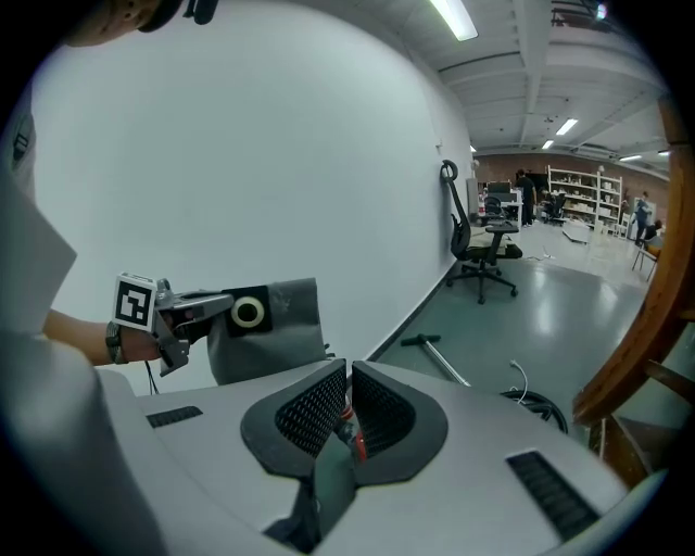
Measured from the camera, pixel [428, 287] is 131 cm away.
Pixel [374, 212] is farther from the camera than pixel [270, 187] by 30 cm.
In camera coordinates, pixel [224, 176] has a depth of 34 cm.
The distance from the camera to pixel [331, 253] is 63 cm.
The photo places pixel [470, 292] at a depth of 133 cm.
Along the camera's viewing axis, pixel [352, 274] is 72 cm out.
